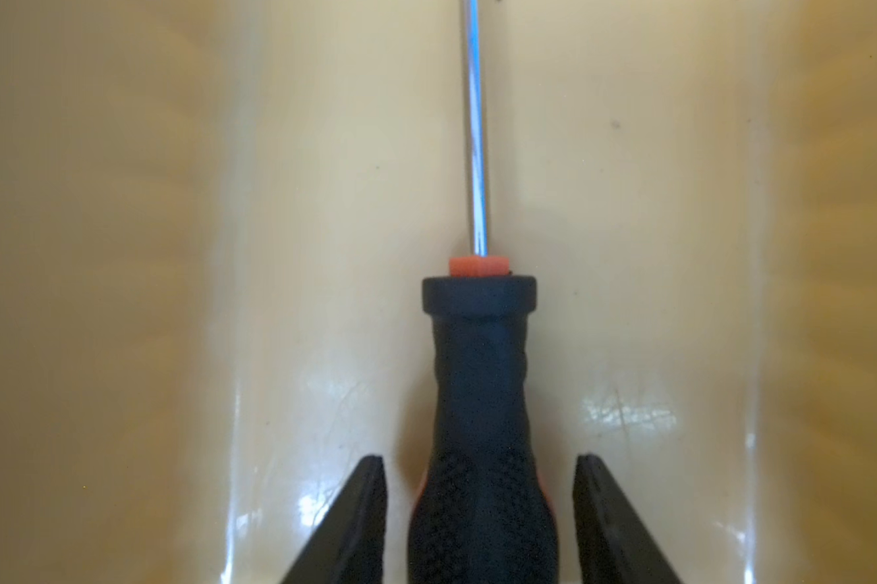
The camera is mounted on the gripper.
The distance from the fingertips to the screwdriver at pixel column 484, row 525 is 10 millimetres.
